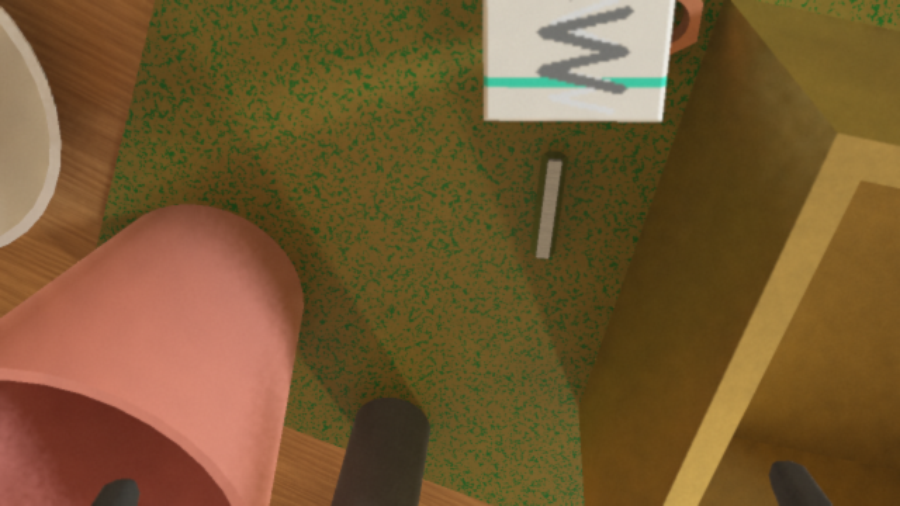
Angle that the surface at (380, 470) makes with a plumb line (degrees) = 0°
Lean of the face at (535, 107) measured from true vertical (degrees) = 90°
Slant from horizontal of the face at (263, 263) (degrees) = 82°
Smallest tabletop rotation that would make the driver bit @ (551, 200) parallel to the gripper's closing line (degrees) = 86°
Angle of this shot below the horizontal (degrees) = 59°
